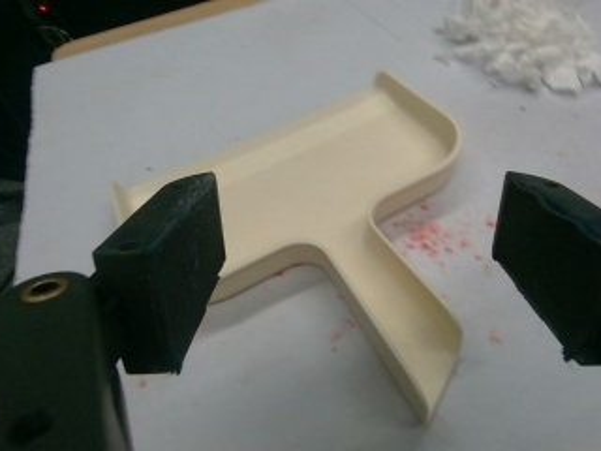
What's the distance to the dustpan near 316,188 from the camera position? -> 21.7 cm
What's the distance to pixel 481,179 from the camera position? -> 20.1 cm
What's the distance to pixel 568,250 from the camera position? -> 7.8 cm
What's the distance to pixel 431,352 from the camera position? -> 15.0 cm
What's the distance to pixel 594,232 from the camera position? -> 7.2 cm
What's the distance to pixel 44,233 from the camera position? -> 24.0 cm
